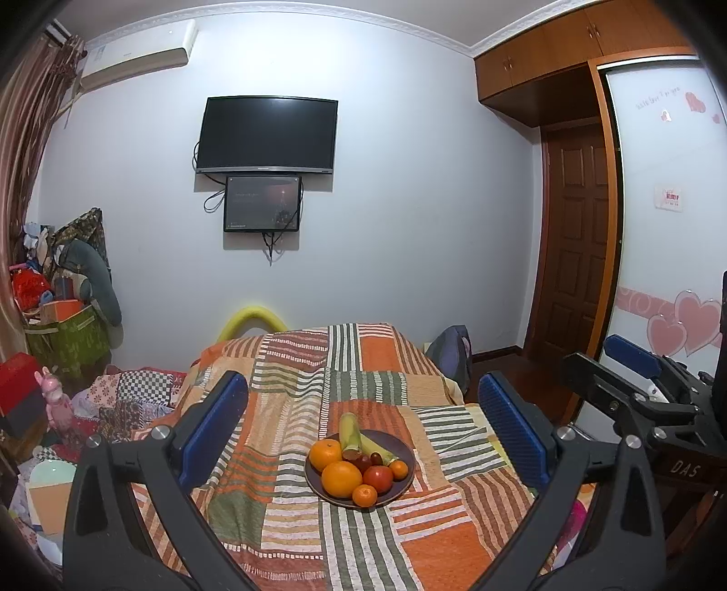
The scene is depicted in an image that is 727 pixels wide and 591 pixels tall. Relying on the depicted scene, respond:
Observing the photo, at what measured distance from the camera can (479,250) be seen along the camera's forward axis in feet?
6.06

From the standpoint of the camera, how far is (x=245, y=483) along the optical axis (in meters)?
0.34

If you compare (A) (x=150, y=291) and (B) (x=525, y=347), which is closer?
(A) (x=150, y=291)

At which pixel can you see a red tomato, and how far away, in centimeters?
[378, 478], 36.4 centimeters

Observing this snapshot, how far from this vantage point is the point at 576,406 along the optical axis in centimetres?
104.3

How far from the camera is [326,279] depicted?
1547mm

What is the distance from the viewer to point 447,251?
175.9 cm

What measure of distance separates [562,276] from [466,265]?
0.82 metres

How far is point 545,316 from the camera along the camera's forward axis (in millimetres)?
1928

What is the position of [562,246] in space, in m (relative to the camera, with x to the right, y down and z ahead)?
(1.510, -0.356, 1.730)

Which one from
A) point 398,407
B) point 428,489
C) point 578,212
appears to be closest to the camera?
point 428,489

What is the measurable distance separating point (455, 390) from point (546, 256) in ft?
5.69

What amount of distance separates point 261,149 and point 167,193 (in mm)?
565

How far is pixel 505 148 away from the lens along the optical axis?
173.8cm

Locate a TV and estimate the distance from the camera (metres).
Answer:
(268,134), 1.194 metres

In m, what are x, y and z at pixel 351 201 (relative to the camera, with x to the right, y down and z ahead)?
(-0.078, -0.505, 1.488)

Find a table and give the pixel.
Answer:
(291, 537)

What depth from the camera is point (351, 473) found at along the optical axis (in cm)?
36.4

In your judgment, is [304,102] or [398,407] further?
[304,102]

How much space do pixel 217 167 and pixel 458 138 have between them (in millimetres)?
1490
